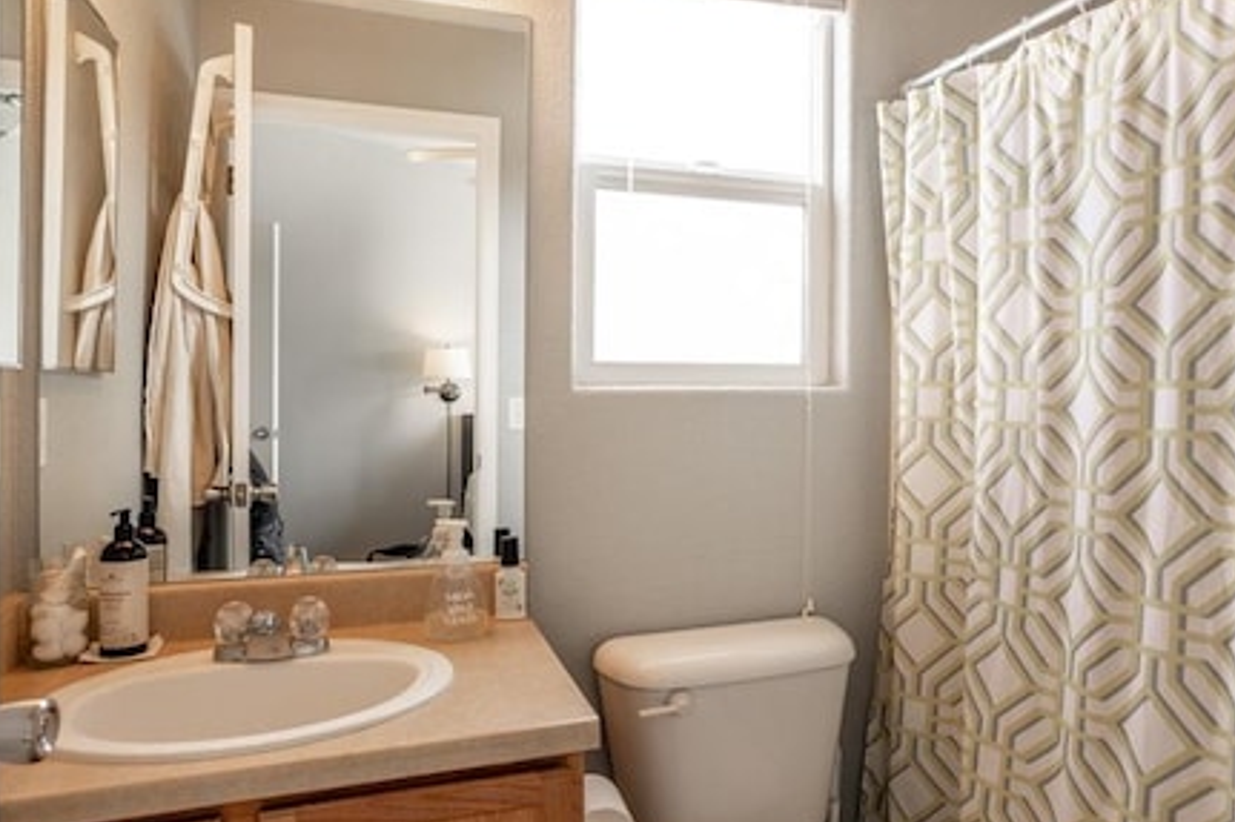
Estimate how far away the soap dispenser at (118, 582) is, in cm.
133.7
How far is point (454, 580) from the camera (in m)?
1.497
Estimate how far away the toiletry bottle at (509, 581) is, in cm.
157.6
